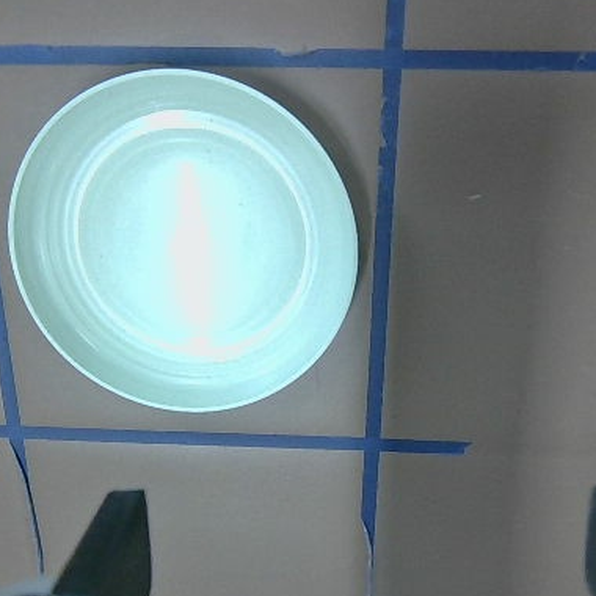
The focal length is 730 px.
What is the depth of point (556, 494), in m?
0.484
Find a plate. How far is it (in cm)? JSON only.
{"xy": [184, 232], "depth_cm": 42.6}
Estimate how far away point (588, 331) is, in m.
0.442
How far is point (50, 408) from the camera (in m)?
0.480
